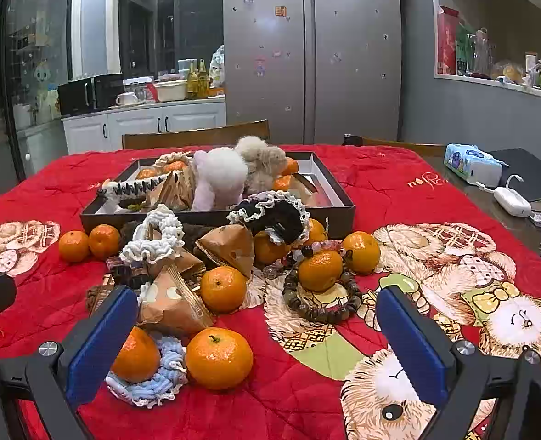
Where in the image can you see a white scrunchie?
[155, 235]

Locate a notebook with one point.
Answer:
[532,173]

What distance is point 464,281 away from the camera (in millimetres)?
230

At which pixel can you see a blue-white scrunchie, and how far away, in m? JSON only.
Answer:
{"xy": [151, 385], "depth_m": 0.140}

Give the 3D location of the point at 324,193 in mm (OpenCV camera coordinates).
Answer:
(79, -38, 402)

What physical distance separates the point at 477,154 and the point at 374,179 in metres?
0.280

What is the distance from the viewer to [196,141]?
92.0cm

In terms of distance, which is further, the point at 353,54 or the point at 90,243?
the point at 353,54

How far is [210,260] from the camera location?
0.817 ft

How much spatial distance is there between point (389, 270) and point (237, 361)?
6.91 inches

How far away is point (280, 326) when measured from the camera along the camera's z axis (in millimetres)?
205

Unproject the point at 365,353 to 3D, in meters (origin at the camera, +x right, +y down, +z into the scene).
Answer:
(0.068, 0.095, 0.178)

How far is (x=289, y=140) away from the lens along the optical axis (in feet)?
4.552

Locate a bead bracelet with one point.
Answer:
(321, 302)

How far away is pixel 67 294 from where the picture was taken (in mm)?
214

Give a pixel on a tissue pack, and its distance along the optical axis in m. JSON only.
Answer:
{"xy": [471, 163], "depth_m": 0.478}

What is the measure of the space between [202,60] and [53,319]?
6.059ft

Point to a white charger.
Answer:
[512, 200]

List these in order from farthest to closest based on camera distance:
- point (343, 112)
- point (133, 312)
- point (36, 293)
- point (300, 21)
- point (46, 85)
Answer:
point (46, 85) > point (343, 112) > point (300, 21) > point (36, 293) > point (133, 312)

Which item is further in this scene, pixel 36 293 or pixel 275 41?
pixel 275 41

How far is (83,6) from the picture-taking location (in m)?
1.498

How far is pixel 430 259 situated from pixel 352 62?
48.91 inches

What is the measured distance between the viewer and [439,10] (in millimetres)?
814
